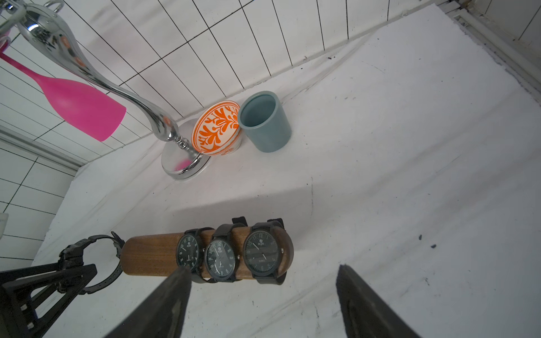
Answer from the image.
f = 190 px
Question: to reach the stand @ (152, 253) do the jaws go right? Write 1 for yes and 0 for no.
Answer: 0

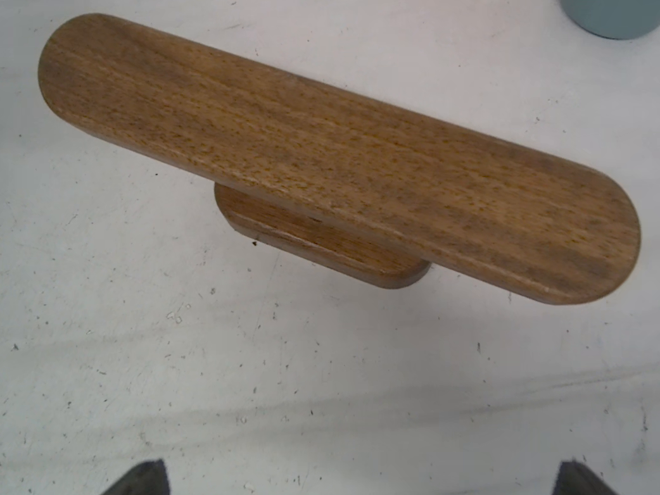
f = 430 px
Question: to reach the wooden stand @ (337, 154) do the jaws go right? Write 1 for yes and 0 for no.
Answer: 0

